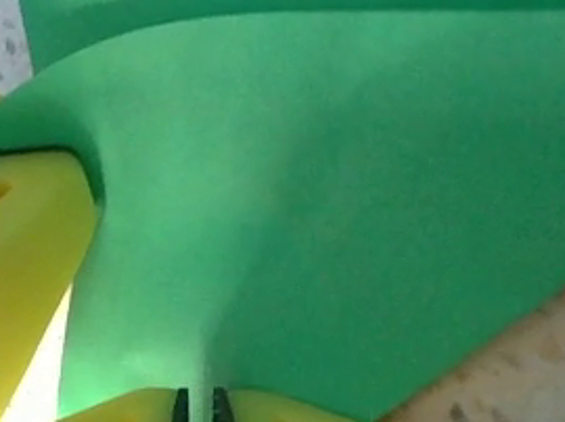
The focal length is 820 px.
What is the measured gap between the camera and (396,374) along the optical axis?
0.080 metres

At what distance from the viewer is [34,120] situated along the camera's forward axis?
0.095 meters

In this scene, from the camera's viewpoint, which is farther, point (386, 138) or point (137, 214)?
point (137, 214)

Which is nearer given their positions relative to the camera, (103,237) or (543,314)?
(543,314)

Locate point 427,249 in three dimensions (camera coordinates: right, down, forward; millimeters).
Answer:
(12, 3, 73)

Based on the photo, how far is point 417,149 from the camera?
0.070 m

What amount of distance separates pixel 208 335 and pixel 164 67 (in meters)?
0.031

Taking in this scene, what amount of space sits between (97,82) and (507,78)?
0.049m

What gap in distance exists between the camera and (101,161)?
3.86 inches

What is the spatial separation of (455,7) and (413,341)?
0.099 feet

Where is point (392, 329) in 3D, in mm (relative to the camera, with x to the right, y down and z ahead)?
(10, 11, 78)

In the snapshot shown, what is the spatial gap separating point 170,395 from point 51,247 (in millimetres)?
23

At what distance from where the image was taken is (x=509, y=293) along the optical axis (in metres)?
0.069

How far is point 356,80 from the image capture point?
0.235 ft

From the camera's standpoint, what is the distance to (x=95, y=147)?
3.83 inches

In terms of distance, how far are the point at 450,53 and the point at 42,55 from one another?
0.060 metres

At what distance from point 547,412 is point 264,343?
0.029 metres

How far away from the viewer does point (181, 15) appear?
0.086m

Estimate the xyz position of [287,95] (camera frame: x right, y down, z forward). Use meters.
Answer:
(0.000, -0.011, 0.077)

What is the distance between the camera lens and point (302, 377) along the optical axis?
0.088 metres

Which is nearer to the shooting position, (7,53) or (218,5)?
(218,5)
